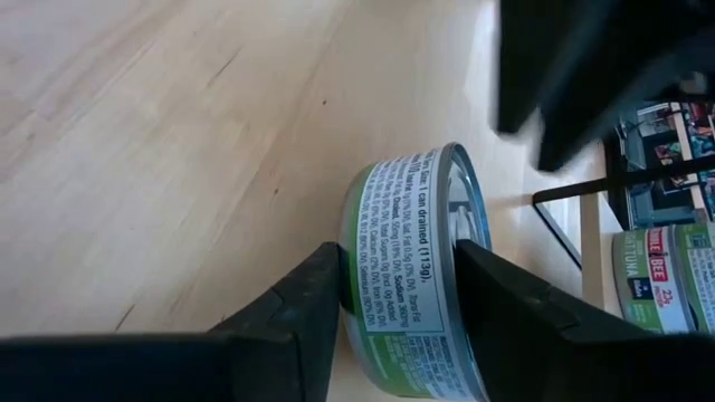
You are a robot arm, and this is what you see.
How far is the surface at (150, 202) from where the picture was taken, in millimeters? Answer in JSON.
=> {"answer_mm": 101}
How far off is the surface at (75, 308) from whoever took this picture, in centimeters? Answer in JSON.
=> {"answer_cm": 8.8}
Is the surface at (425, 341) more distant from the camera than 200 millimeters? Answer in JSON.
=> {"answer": false}
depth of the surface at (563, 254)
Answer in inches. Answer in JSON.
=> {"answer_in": 12.5}
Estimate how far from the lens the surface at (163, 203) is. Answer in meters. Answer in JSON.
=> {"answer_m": 0.103}
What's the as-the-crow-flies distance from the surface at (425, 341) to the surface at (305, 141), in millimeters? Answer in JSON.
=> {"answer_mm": 88}
